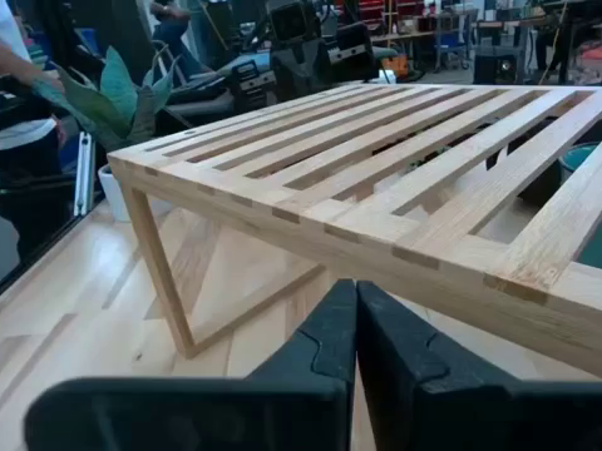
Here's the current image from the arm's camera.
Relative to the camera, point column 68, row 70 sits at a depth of 0.722 meters.
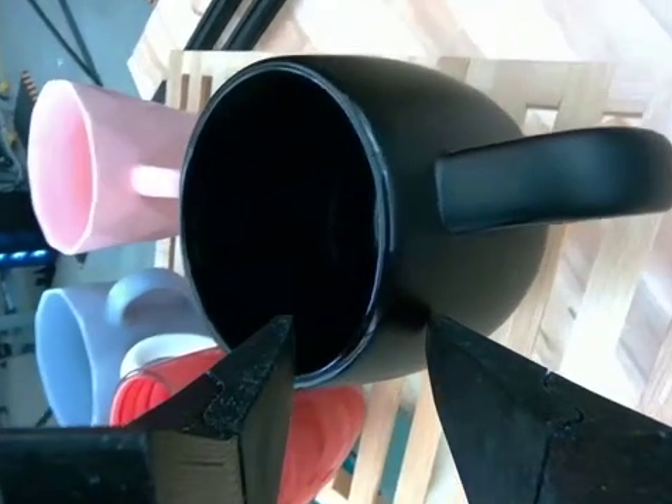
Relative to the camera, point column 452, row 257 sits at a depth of 0.111 meters.
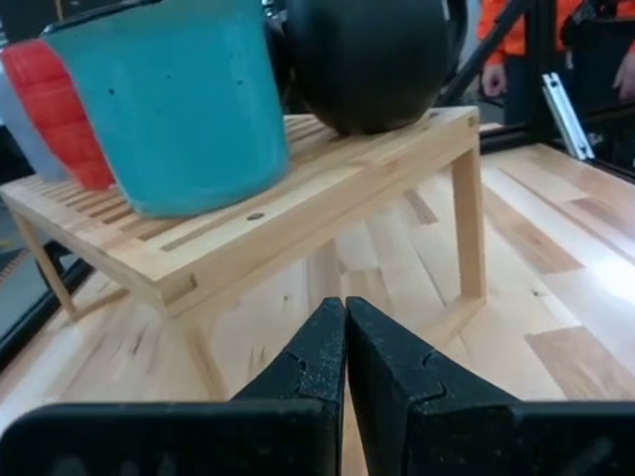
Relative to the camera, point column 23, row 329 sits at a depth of 0.466 meters.
